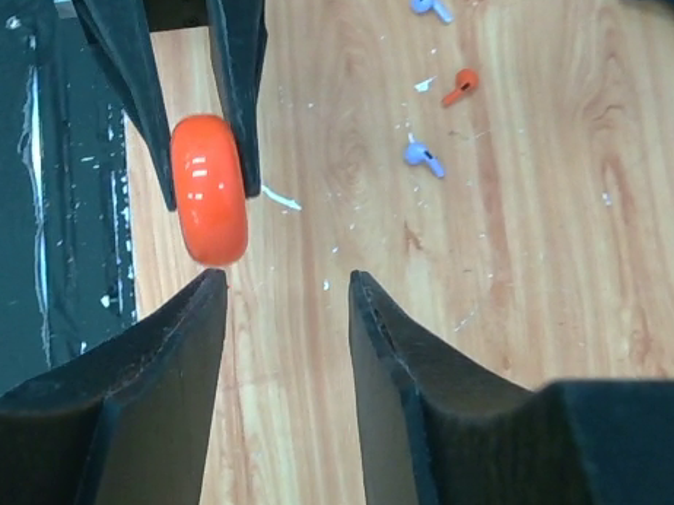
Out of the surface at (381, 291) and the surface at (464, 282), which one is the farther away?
Depth comparison of the surface at (381, 291) and the surface at (464, 282): the farther is the surface at (464, 282).
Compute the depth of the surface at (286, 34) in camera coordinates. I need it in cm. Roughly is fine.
The z-distance from the camera to the surface at (286, 34) is 42 centimeters.
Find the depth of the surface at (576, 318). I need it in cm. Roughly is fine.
Measured from the camera, the surface at (576, 318) is 42 centimeters away.
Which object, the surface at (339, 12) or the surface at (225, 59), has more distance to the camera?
Of the surface at (339, 12) and the surface at (225, 59), the one with the larger depth is the surface at (339, 12).
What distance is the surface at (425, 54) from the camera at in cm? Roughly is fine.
The estimated depth of the surface at (425, 54) from the camera is 42 centimeters.
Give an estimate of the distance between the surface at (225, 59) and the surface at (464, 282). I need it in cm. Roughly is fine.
The direct distance between the surface at (225, 59) and the surface at (464, 282) works out to 29 centimeters.
